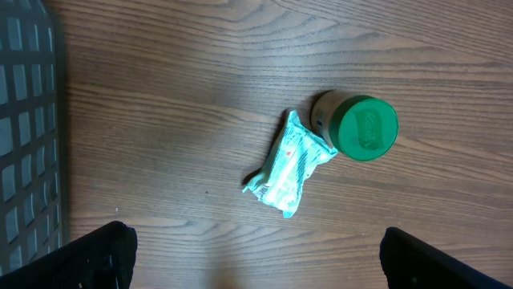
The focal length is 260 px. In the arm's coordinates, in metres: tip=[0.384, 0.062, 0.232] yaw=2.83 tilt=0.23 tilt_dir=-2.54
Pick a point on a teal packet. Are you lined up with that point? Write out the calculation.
Teal packet: pixel (301, 151)
Where the gripper would land: (229, 120)
Gap right in the picture ≈ 0.085 m
Gap up in the picture ≈ -0.032 m
Picture right, in the arm's axes = (cos(yaw), sin(yaw)) = (cos(2.83), sin(2.83)) = (-0.952, 0.307)
Picture up, in the arm's axes = (-sin(yaw), cos(yaw)) = (-0.307, -0.952)
Move = gap right * picture right + gap up * picture up = 0.085 * (-0.952, 0.307) + (-0.032) * (-0.307, -0.952) = (-0.071, 0.057) m
Goal = tip + move = (0.384, 0.062) + (-0.071, 0.057) = (0.313, 0.119) m
Length of the move = sqrt((-0.071)^2 + 0.057^2) = 0.091 m
Lined up (within 0.02 m)? 0.091 >= 0.02, so no
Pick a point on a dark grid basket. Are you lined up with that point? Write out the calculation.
Dark grid basket: pixel (33, 108)
Where the gripper would land: (229, 120)
Gap right in the picture ≈ -0.165 m
Gap up in the picture ≈ 0.028 m
Picture right, in the arm's axes = (cos(yaw), sin(yaw)) = (cos(2.83), sin(2.83)) = (-0.952, 0.307)
Picture up, in the arm's axes = (-sin(yaw), cos(yaw)) = (-0.307, -0.952)
Move = gap right * picture right + gap up * picture up = -0.165 * (-0.952, 0.307) + 0.028 * (-0.307, -0.952) = (0.148, -0.077) m
Goal = tip + move = (0.384, 0.062) + (0.148, -0.077) = (0.532, -0.015) m
Length of the move = sqrt(0.148^2 + (-0.077)^2) = 0.167 m
Lined up (within 0.02 m)? 0.167 >= 0.02, so no
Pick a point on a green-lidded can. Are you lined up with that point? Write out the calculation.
Green-lidded can: pixel (355, 121)
Where the gripper would land: (229, 120)
Gap right in the picture ≈ 0.120 m
Gap up in the picture ≈ 0.013 m
Picture right, in the arm's axes = (cos(yaw), sin(yaw)) = (cos(2.83), sin(2.83)) = (-0.952, 0.307)
Picture up, in the arm's axes = (-sin(yaw), cos(yaw)) = (-0.307, -0.952)
Move = gap right * picture right + gap up * picture up = 0.120 * (-0.952, 0.307) + 0.013 * (-0.307, -0.952) = (-0.118, 0.024) m
Goal = tip + move = (0.384, 0.062) + (-0.118, 0.024) = (0.266, 0.086) m
Length of the move = sqrt((-0.118)^2 + 0.024^2) = 0.120 m
Lined up (within 0.02 m)? 0.120 >= 0.02, so no
